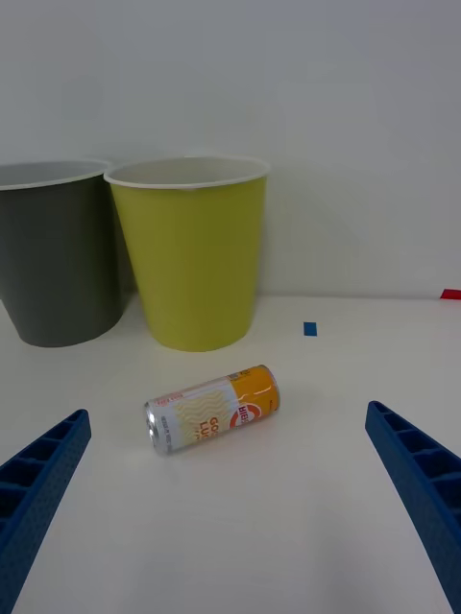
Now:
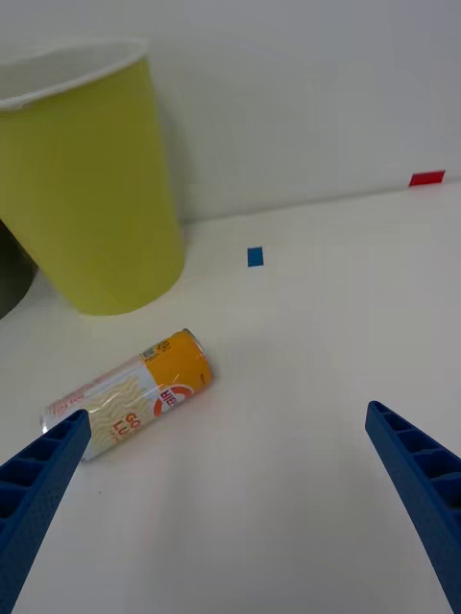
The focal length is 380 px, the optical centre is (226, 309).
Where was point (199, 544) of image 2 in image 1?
[259, 527]
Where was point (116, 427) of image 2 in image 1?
[201, 426]
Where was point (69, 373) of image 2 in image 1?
[152, 388]
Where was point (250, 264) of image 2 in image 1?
[305, 333]
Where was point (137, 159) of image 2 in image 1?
[246, 236]
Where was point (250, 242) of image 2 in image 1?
[306, 317]
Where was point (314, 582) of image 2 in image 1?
[354, 570]
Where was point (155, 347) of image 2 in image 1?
[238, 373]
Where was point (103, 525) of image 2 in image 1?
[179, 501]
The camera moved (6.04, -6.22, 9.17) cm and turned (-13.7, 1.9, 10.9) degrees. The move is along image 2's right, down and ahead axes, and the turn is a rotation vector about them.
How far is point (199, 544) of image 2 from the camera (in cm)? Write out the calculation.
Same point in image 1: (259, 527)
Lens distortion: small
With the camera's turn undone = (259, 527) rotated by (13.7, -1.9, -10.9) degrees = (272, 411)
Disparity in y = 411 − 544 = -133 px
Pixels from centre = 411 − 309 = 102 px
Depth = (focal length × move down − pixels from centre × move ahead) / disparity = (380 × (-6.22) − 102 × 9.17) / (-133) = (-2363.6 − 935.34) / (-133) = -3298.94 / (-133) = 24.8 cm
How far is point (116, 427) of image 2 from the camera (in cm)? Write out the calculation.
Same point in image 1: (201, 426)
Lens distortion: small
With the camera's turn undone = (201, 426) rotated by (13.7, -1.9, -10.9) degrees = (203, 336)
Disparity in y = 336 − 427 = -91 px
Pixels from centre = 336 − 309 = 27 px
Depth = (focal length × move down − pixels from centre × move ahead) / disparity = (380 × (-6.22) − 27 × 9.17) / (-91) = (-2363.6 − 247.59) / (-91) = -2611.19 / (-91) = 28.7 cm
